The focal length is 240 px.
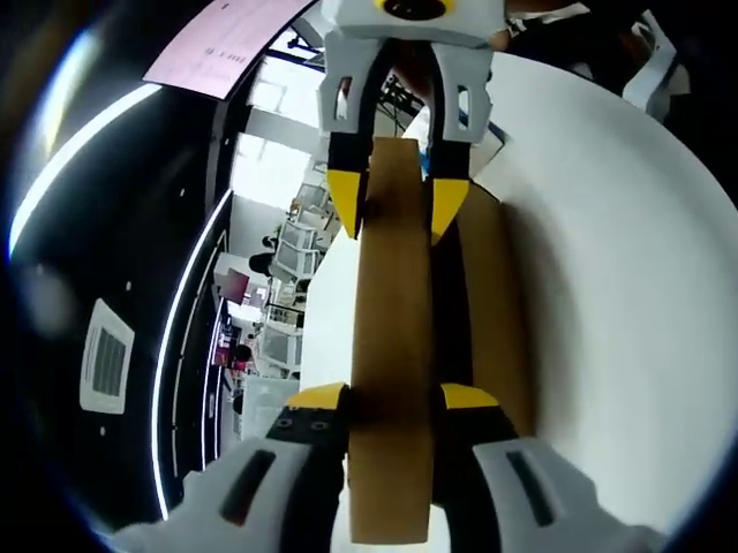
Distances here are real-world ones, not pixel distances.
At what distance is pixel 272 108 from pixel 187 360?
5.329m

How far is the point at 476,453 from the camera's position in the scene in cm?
5.6

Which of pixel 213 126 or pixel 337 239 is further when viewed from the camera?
pixel 213 126

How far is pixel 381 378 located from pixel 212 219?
17.580ft

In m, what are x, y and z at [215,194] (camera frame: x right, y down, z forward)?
(-3.560, -1.782, 3.920)

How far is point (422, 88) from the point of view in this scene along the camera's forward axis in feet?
0.411

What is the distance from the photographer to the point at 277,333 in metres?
2.520

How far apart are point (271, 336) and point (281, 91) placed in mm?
4172

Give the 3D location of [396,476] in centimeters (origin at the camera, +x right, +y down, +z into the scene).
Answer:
(0.5, 9.2, 8.6)

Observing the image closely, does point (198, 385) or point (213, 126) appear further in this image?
point (198, 385)

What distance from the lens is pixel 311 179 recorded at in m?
4.414

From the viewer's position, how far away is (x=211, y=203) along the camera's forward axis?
3.810 m

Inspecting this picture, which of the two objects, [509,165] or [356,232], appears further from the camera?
[509,165]

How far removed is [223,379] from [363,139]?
19.000 feet

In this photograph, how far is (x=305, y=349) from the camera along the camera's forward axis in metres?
0.922

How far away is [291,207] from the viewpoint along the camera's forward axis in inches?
180.17

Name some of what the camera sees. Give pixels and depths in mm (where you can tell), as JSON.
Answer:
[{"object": "round white table", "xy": [623, 289]}, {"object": "pink panel", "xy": [231, 35]}, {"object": "box wall", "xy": [509, 310], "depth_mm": 191}]

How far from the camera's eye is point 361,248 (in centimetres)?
14.0
